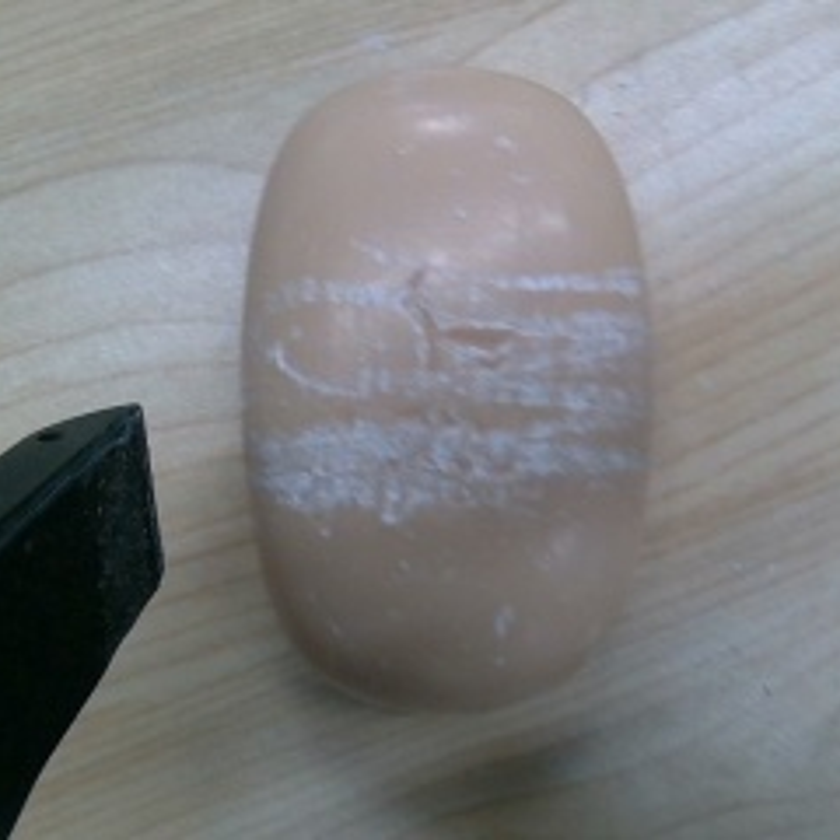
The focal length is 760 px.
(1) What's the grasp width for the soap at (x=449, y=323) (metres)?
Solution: 0.055 m
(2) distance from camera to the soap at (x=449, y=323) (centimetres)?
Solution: 9.8 cm
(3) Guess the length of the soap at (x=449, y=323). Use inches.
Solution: 3.5 in
